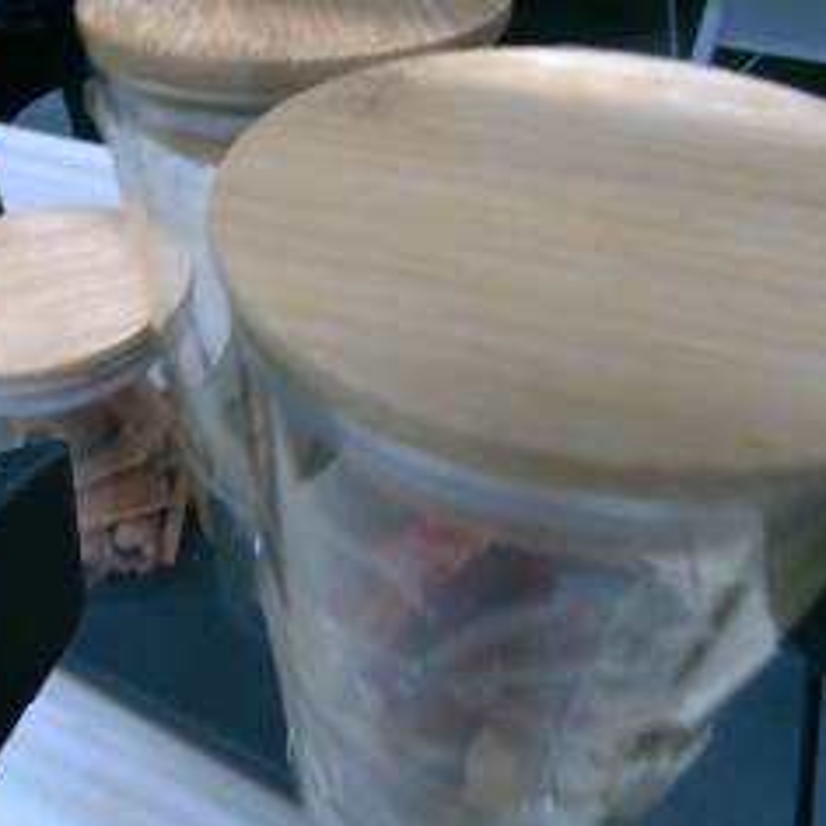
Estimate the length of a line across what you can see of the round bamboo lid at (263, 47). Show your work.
True size ≈ 5.4 cm
Edges: (85, 47), (456, 47)
Apparent size = 456 - 85 = 371 px
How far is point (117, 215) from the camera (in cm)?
19.7
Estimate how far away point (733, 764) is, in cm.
18.4
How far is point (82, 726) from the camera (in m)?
0.209
